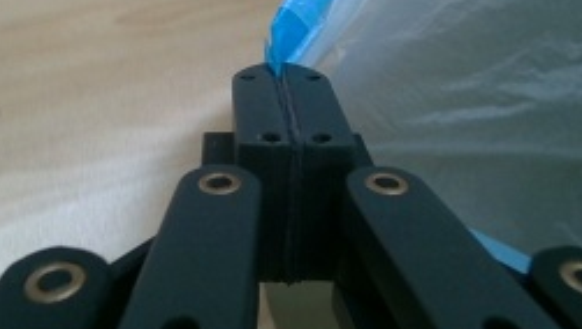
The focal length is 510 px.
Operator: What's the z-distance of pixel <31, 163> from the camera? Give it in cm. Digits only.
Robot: 19.8
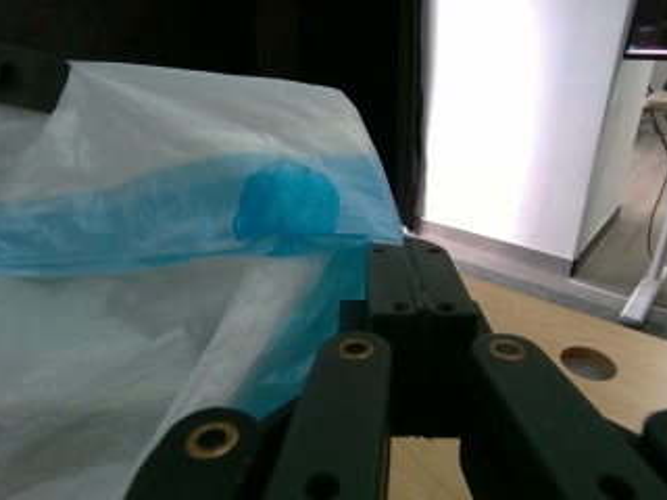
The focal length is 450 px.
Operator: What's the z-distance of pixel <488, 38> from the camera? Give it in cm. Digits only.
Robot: 161.2
